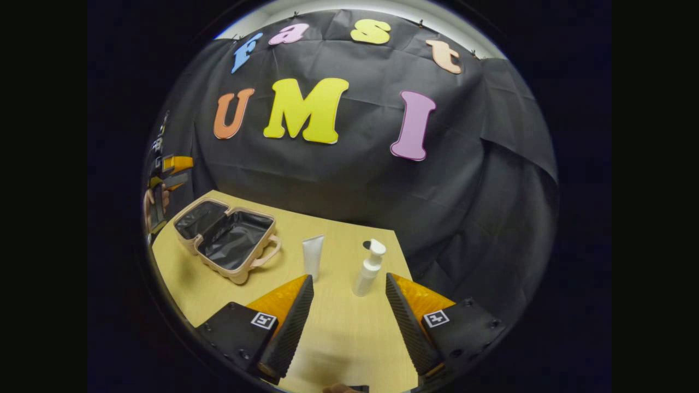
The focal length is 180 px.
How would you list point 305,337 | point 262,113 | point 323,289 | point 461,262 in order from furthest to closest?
point 461,262, point 262,113, point 323,289, point 305,337

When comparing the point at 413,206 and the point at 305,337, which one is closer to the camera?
the point at 305,337

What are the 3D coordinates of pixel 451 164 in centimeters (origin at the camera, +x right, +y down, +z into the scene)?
(49.4, -26.2, 71.0)

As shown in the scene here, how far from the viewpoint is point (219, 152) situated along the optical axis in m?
0.758

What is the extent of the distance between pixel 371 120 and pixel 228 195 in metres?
0.878

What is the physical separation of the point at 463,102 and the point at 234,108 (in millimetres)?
1148

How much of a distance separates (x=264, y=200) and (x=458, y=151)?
3.284ft

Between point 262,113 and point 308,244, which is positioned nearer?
point 308,244

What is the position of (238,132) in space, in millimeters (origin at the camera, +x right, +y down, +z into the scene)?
(-545, -462, 704)

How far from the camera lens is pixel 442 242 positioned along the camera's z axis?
91.9cm

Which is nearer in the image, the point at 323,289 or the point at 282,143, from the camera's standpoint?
the point at 323,289

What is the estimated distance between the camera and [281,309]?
0.088 metres

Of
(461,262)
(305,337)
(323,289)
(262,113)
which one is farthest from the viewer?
(461,262)

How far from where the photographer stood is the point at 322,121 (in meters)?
0.652

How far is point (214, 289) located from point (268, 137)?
731mm

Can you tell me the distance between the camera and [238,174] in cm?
79.6

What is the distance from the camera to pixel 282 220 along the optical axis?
30.95 inches

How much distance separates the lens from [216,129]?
2.284ft

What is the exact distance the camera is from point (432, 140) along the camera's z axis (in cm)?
66.1

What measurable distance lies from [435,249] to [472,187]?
45.4cm

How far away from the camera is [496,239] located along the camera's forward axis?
0.639 metres

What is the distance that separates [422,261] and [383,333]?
73.4cm

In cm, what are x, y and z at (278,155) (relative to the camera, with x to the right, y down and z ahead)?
(-30.6, -29.5, 73.5)
